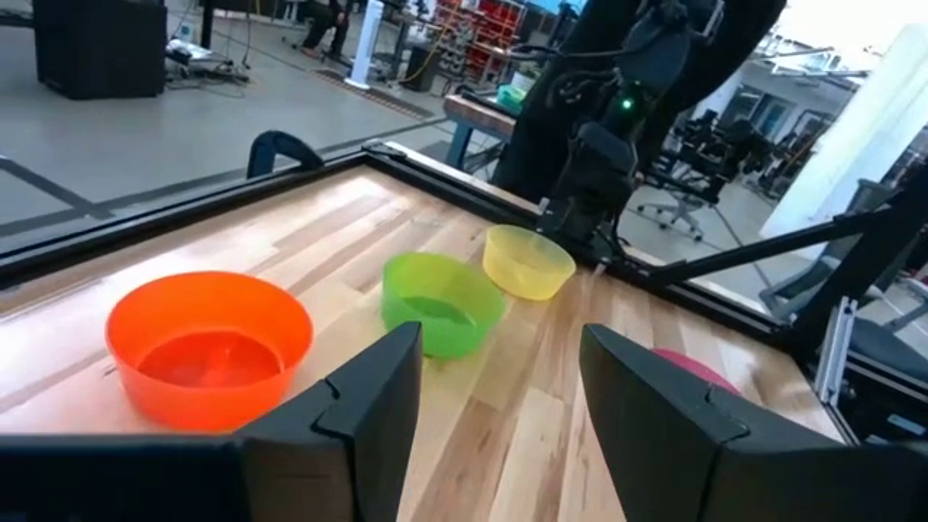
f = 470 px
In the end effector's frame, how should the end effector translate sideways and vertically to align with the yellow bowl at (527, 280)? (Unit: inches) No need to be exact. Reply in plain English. To line the gripper up with the yellow bowl at (527, 280) in its own frame, it should move 2 inches right and 6 inches down.
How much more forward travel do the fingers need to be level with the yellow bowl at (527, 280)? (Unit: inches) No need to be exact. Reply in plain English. In the pointing direction, the distance still to close between the jaws and the yellow bowl at (527, 280) is 17 inches.
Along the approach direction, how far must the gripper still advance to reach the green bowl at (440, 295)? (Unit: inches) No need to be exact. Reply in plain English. Ignoring sideways offset, the green bowl at (440, 295) is ahead of the fingertips along the gripper's axis by 14 inches.
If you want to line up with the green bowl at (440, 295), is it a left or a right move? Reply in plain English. The green bowl at (440, 295) is positioned to the gripper's left.
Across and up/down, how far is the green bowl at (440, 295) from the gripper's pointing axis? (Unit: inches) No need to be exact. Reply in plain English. Aligning the claw with the green bowl at (440, 295) in the gripper frame takes 2 inches left and 6 inches down.
